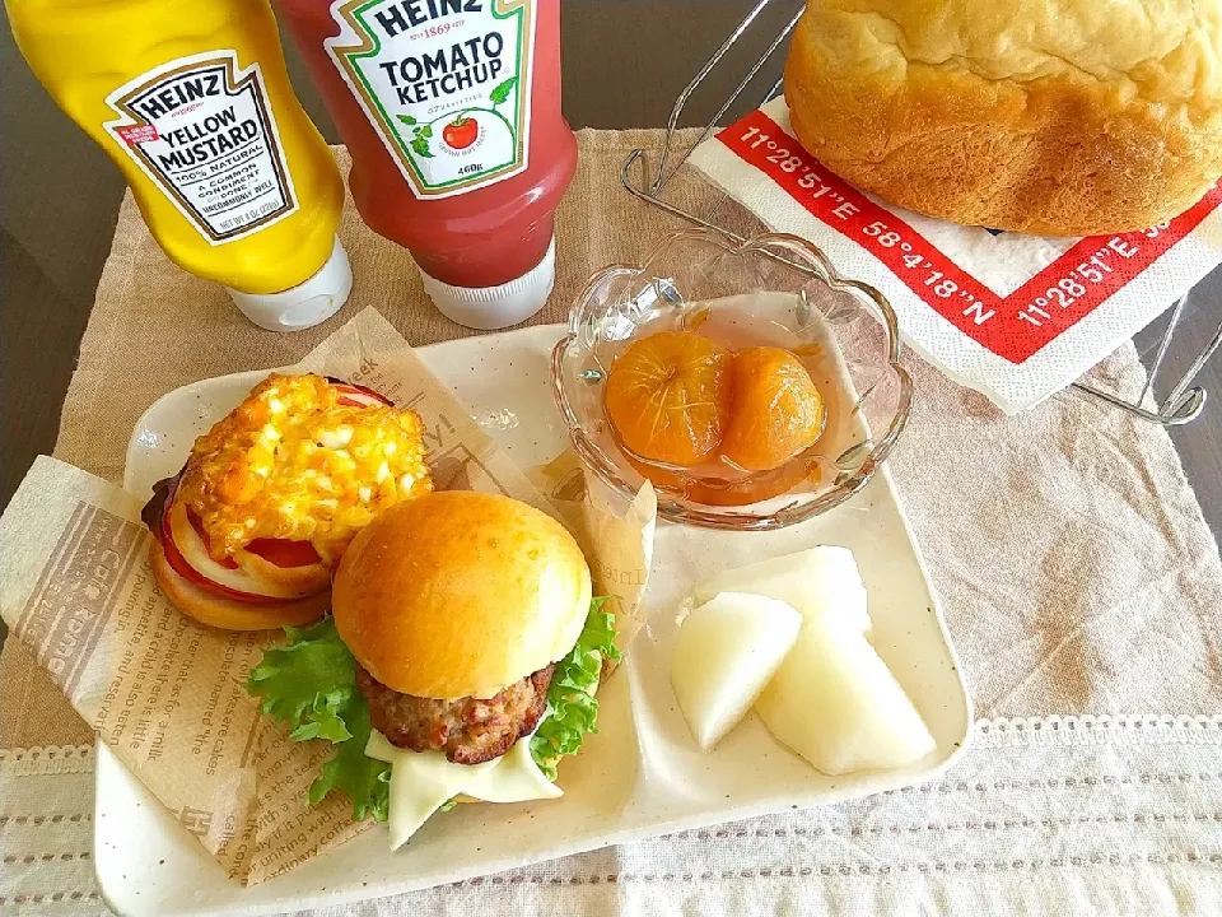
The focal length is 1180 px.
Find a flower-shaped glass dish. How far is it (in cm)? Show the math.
Pixel: (740, 319)
Edge pixels: (567, 336), (910, 403)
Span in the image = √((910 − 567)² + (403 − 336)²) = 349 px
Physical span ≈ 12.6 cm
Depth = focal length × physical span ÷ span in the image = 1180 × 12.6 ÷ 349 = 42.6 cm
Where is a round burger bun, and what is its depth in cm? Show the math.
Pixel: (460, 595)
Edge pixels: (332, 608), (589, 580)
Span in the image = √((589 − 332)² + (608 − 580)²) = 259 px
Physical span ≈ 7.6 cm
Depth = focal length × physical span ÷ span in the image = 1180 × 7.6 ÷ 259 = 34.6 cm
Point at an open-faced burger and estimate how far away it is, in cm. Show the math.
Pixel: (280, 499)
Edge pixels: (171, 599), (390, 403)
Span in the image = √((390 − 171)² + (599 − 403)²) = 294 px
Physical span ≈ 9.4 cm
Depth = focal length × physical span ÷ span in the image = 1180 × 9.4 ÷ 294 = 37.7 cm
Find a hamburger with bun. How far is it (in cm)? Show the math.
Pixel: (447, 659)
Edge pixels: (312, 789), (572, 539)
Span in the image = √((572 − 312)² + (789 − 539)²) = 361 px
Physical span ≈ 10.8 cm
Depth = focal length × physical span ÷ span in the image = 1180 × 10.8 ÷ 361 = 35.3 cm
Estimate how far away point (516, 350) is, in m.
0.43
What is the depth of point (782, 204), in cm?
47.1
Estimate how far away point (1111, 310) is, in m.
0.43
